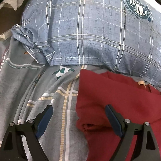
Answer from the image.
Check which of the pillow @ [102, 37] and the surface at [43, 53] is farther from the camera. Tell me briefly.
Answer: Probably the surface at [43, 53].
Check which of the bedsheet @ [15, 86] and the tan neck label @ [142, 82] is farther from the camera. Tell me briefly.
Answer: Probably the tan neck label.
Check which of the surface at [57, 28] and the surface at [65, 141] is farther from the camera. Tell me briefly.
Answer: Probably the surface at [57, 28].
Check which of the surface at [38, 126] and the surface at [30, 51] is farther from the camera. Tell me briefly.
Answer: Probably the surface at [30, 51].
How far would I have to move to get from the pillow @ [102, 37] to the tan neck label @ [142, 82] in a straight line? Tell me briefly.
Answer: 213 mm or so.
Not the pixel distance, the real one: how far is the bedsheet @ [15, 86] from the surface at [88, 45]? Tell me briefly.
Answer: 241 mm
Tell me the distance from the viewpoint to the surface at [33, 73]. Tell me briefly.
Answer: About 203 mm.
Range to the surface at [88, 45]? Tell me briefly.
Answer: 230 mm.
